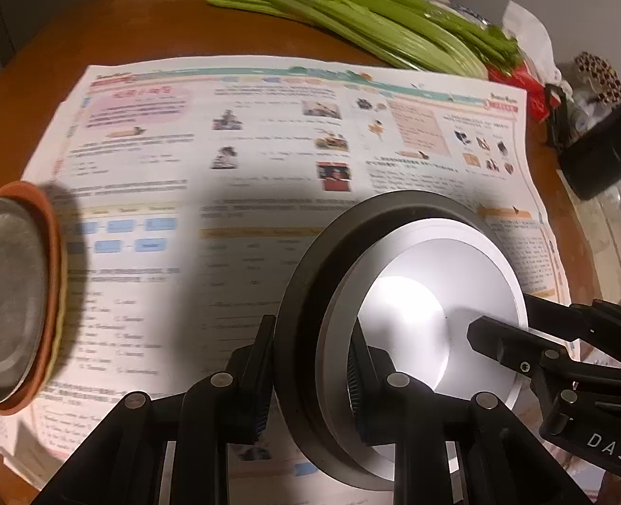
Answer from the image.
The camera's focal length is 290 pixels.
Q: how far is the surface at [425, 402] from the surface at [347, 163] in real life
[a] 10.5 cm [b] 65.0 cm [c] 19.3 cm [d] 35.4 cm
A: [c]
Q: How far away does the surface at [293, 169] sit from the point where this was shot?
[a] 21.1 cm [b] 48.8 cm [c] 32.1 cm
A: [a]
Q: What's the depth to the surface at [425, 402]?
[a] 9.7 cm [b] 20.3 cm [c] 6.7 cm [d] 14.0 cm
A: [c]
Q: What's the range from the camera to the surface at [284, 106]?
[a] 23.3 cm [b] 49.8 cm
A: [a]
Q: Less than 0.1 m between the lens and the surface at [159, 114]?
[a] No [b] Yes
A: [a]
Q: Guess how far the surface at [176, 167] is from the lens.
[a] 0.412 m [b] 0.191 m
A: [b]
